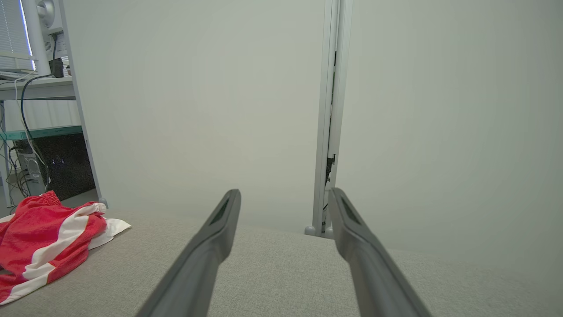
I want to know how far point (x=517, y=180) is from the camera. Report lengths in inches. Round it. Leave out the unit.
21

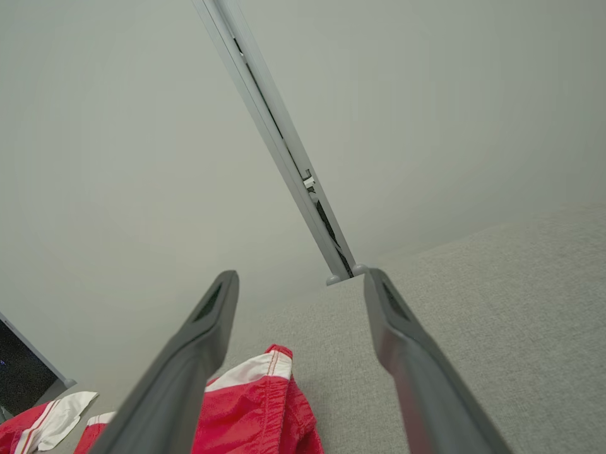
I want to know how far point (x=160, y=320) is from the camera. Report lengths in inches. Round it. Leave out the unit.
33

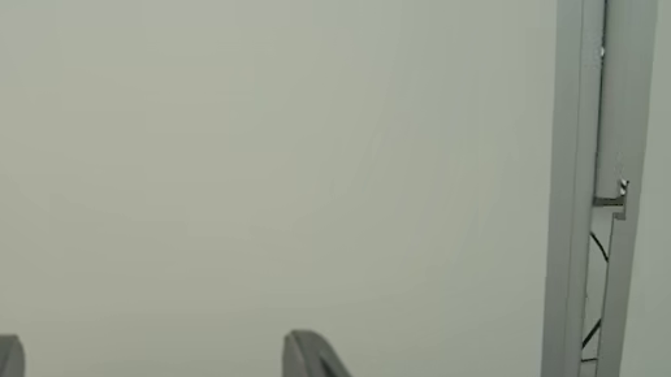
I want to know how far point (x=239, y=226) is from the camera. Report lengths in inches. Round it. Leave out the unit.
27

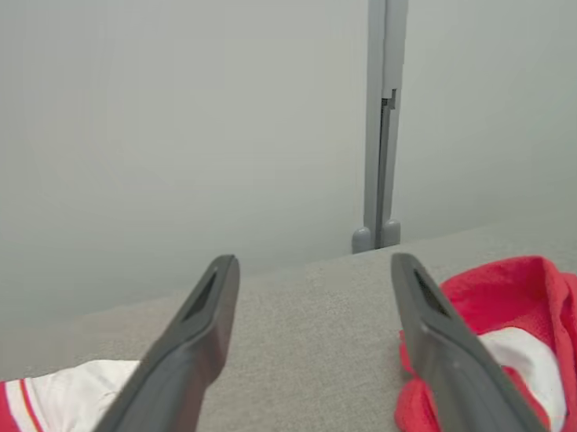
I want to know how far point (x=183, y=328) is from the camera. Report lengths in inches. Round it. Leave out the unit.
3

